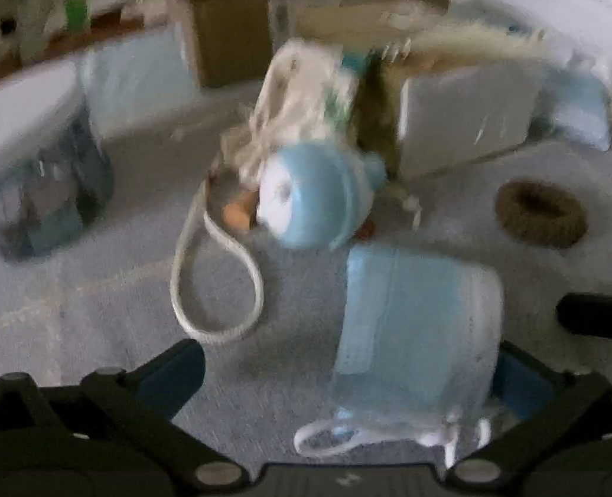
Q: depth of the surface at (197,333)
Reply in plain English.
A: Seen from the camera, the surface at (197,333) lies at a depth of 17.0 centimetres.
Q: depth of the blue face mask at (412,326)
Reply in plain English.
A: Seen from the camera, the blue face mask at (412,326) lies at a depth of 12.6 centimetres.
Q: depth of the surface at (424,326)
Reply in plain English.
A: Seen from the camera, the surface at (424,326) lies at a depth of 12.6 centimetres.
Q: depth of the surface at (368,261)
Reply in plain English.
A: Seen from the camera, the surface at (368,261) lies at a depth of 14.6 centimetres.
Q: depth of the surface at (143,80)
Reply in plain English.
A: Seen from the camera, the surface at (143,80) lies at a depth of 34.0 centimetres.
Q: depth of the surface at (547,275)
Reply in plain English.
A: Seen from the camera, the surface at (547,275) lies at a depth of 17.5 centimetres.
